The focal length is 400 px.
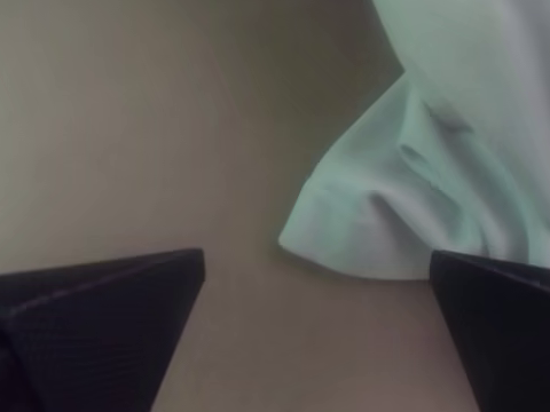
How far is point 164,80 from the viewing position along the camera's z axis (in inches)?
6.33

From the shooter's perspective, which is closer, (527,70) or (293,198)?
(527,70)

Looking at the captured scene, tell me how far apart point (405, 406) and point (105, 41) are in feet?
0.679

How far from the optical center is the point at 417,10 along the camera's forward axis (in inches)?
3.83

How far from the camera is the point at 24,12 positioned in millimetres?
173

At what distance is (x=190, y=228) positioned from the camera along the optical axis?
149 mm

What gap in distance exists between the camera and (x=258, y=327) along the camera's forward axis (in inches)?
5.59

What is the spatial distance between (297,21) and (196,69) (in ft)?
0.166

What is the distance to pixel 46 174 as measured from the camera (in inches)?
6.09

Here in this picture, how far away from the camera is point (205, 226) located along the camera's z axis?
0.149 metres

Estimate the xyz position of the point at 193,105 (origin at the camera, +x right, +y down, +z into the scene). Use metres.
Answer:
(-0.035, -0.041, 0.158)

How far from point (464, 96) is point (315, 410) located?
0.121 metres

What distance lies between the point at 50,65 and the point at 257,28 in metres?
0.106

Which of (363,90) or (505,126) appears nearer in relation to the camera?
(505,126)

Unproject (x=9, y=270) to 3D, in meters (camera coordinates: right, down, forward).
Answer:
(-0.120, 0.033, 0.147)

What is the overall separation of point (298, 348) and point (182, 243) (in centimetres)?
5.8

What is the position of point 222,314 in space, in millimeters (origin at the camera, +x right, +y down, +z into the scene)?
(-20, 41, 143)

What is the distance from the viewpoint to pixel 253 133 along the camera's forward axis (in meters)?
0.155

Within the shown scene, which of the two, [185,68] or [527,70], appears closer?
[527,70]

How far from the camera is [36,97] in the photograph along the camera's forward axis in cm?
16.2

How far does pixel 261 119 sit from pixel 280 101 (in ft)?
0.036
